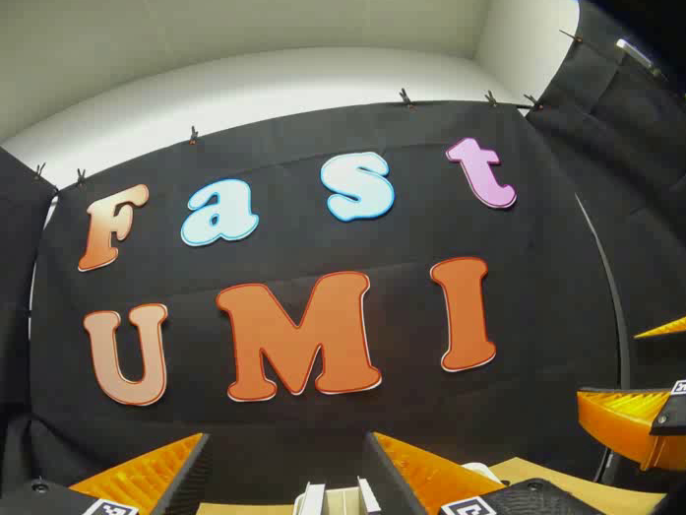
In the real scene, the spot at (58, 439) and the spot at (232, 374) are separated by 79.5 cm, point to point.
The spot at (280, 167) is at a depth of 85.1 cm.
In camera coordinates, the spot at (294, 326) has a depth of 67.7 cm.
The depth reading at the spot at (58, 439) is 55.3 cm.
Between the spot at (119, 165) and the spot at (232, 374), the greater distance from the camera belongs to the spot at (119, 165).
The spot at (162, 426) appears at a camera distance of 60.4 cm.
